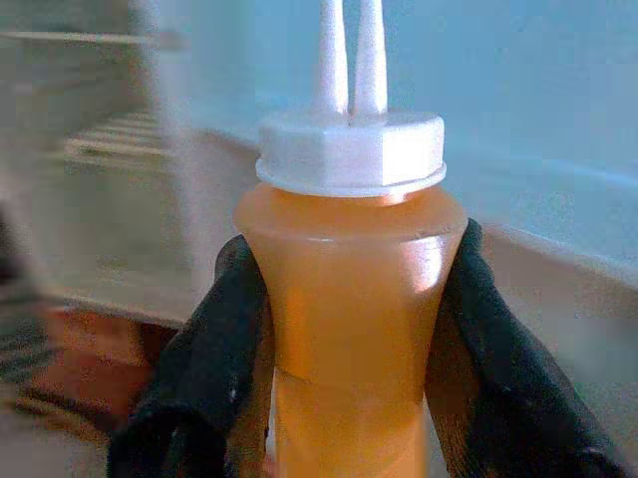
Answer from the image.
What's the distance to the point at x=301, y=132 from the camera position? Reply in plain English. The estimated depth of the point at x=301, y=132 from the camera is 2.5 in.
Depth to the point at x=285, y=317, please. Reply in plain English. The range from the camera to the point at x=285, y=317 is 2.9 in.
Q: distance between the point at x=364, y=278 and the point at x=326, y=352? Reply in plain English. Straight-line distance, the point at x=364, y=278 to the point at x=326, y=352: 0.7 in.
